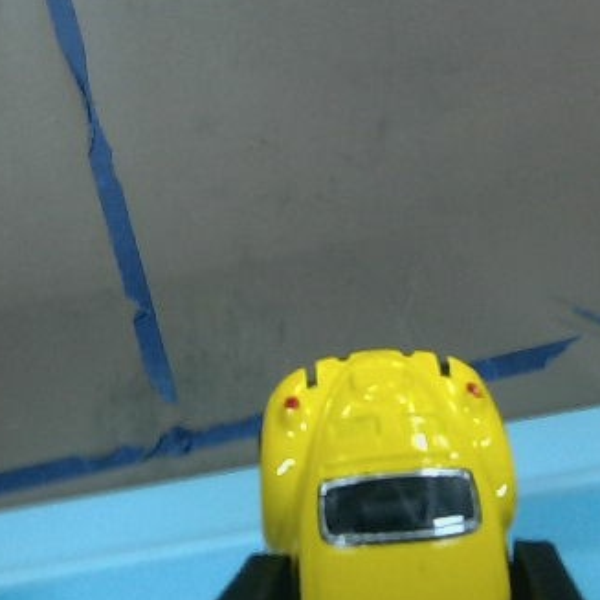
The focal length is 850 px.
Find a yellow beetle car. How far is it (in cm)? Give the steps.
Position in the image: (389, 494)
Endpoints: (266, 537), (505, 537)
Span in pixels = 505 − 266 = 239 px
Actual span ≈ 4.5 cm
Distance from the camera = focal length × actual span ÷ span in pixels = 850 × 4.5 ÷ 239 = 16.0 cm
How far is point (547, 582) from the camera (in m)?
0.138
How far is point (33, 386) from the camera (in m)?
0.356
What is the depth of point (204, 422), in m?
0.356
